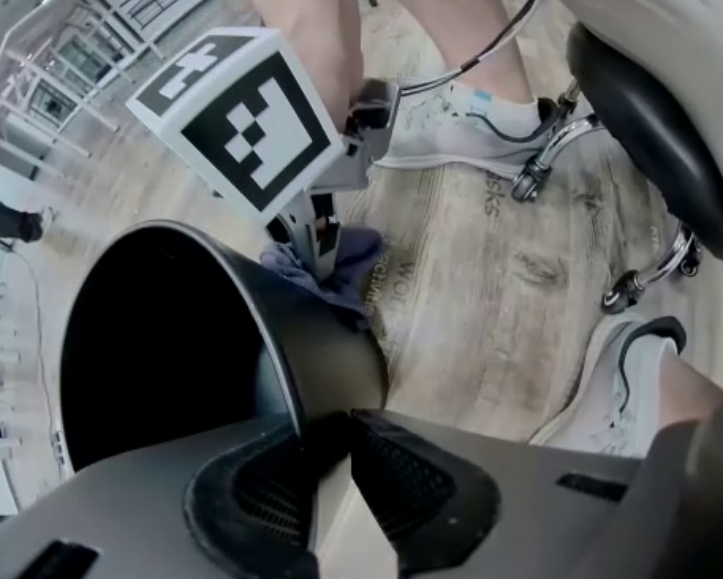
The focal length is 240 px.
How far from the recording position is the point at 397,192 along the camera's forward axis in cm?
35.4

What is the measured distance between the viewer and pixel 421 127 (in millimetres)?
299

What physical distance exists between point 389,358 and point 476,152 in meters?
0.307

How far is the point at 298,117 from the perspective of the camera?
91 millimetres

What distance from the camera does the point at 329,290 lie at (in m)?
0.237

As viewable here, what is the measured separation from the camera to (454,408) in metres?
0.277

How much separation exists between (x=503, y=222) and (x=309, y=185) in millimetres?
301

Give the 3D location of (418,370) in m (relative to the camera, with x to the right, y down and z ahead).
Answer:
(0.074, 0.104, 0.296)

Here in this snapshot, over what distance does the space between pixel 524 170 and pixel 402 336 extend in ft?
0.950

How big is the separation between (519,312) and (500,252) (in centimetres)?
8.4

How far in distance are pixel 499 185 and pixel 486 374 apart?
27.0cm

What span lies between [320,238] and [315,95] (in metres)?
0.098

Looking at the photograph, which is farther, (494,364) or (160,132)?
(494,364)

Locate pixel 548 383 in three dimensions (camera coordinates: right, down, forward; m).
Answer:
(0.244, 0.119, 0.260)

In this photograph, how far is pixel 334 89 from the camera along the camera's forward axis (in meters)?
0.116

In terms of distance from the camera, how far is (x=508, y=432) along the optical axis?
0.257m

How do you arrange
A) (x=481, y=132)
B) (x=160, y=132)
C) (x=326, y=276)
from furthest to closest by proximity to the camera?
(x=481, y=132), (x=326, y=276), (x=160, y=132)

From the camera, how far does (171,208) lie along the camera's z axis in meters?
0.453

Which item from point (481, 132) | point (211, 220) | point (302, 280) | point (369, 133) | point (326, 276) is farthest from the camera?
point (211, 220)

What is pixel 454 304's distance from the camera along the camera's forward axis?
0.305m

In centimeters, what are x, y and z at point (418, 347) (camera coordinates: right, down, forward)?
(7.4, 7.4, 30.2)

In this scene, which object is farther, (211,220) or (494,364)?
(211,220)
